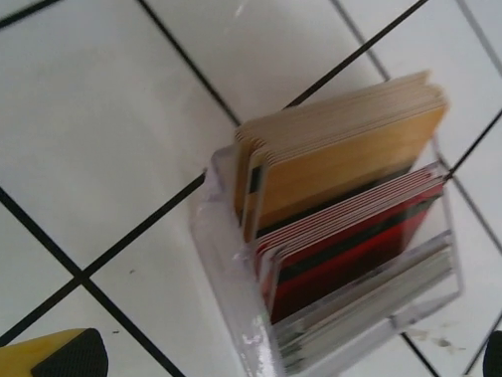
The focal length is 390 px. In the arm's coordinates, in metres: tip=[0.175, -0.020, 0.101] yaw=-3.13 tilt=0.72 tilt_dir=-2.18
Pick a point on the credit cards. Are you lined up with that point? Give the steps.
Credit cards: at (356, 218)
Where the gripper would land if it went straight down: (198, 299)
Offset right in the image ≈ 0.046 m
Offset up in the image ≈ 0.034 m
Image right, in the arm's axes = (cos(yaw), sin(yaw)) = (cos(-3.13), sin(-3.13)) = (-1.000, -0.012)
Image up, in the arm's axes = (-sin(yaw), cos(yaw)) = (0.012, -1.000)
Move = offset right · image right + offset up · image up = 0.046 · (-1.000, -0.012) + 0.034 · (0.012, -1.000) = (-0.046, -0.035) m
Target = tip + move = (0.175, -0.020) + (-0.046, -0.035) = (0.129, -0.055) m
Distance to move = √((-0.046)² + (-0.035)²) = 0.058 m
Lined up (within 0.02 m)? 0.058 ≥ 0.02, so no
